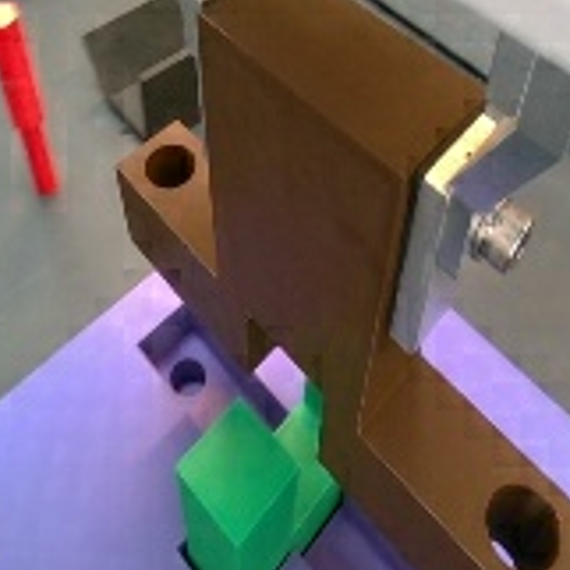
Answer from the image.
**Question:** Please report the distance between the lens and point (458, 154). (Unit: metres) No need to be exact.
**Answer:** Looks like 0.12 m.

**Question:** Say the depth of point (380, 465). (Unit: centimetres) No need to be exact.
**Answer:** Maybe 16 cm.

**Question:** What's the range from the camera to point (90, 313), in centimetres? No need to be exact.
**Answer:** About 35 cm.

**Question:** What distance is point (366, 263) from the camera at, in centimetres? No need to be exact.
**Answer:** 13 cm, roughly.

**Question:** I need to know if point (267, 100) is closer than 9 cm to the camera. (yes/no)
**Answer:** No.

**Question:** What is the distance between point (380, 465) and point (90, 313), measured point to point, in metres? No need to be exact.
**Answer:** That's roughly 0.24 m.

